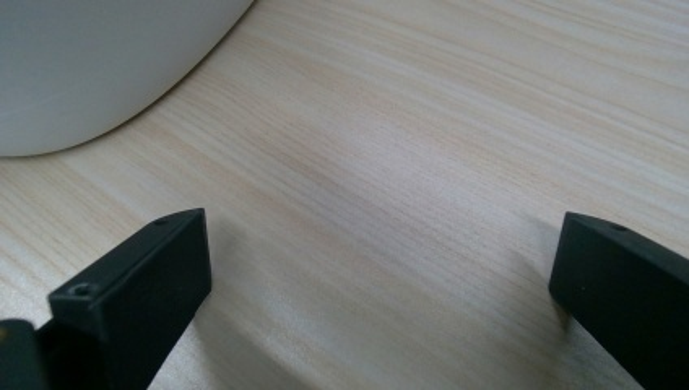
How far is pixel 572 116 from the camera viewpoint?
0.129m

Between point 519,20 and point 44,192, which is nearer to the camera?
point 44,192

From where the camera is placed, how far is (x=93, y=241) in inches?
4.53

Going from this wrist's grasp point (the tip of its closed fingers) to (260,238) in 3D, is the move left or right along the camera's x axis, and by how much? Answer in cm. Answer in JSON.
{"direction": "left", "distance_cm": 3.6}

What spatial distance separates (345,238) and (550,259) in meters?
0.063

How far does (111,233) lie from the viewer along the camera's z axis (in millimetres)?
116

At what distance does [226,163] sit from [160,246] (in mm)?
62

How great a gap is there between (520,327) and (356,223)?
0.056 meters

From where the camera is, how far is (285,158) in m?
0.126

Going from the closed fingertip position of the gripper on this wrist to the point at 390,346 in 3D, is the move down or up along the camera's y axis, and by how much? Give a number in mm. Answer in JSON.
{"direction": "down", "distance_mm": 36}

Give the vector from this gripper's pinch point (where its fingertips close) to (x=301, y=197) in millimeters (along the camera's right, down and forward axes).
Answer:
(-23, -6, 7)

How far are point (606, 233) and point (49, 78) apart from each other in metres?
0.154

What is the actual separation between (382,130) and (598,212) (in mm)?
76

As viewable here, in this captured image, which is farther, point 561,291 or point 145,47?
point 145,47

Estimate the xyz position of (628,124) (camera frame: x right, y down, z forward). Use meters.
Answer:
(0.103, -0.026, 0.127)

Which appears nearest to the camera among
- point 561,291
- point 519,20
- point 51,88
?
point 561,291

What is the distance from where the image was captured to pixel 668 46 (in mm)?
142

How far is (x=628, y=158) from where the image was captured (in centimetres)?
12.1

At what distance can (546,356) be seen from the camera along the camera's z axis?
0.097 metres

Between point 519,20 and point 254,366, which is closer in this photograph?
point 254,366

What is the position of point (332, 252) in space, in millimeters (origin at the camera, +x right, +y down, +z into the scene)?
(-4, 18, 111)

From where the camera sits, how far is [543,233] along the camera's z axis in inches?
4.38

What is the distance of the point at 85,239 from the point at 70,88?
49 millimetres

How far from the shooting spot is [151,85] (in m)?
0.129

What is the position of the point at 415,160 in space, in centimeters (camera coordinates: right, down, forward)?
(2.5, -1.2, 12.4)

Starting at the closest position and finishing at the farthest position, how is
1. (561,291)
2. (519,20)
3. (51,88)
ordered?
1. (561,291)
2. (51,88)
3. (519,20)

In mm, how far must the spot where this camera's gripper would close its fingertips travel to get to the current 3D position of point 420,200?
18
